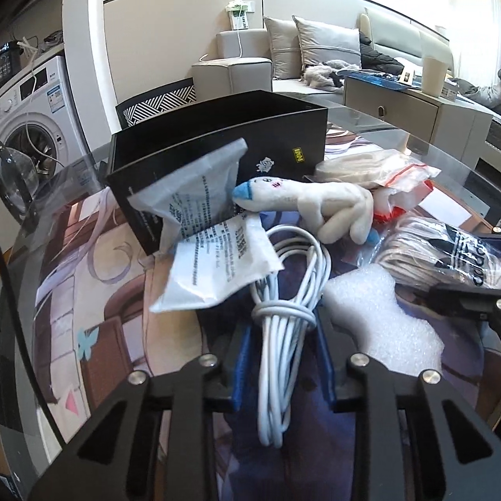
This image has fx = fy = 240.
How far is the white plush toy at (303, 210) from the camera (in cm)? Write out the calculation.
Real size ≈ 8.4 cm
Edge pixels: (238, 205), (372, 216)
Size in pixels = √((372 − 238)² + (216 − 205)²) = 134 px
Depth = focal length × real size ÷ size in pixels = 240 × 8.4 ÷ 134 = 15.0 cm
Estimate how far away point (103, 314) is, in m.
0.13
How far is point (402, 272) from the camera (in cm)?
13.7
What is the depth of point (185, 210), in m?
0.14
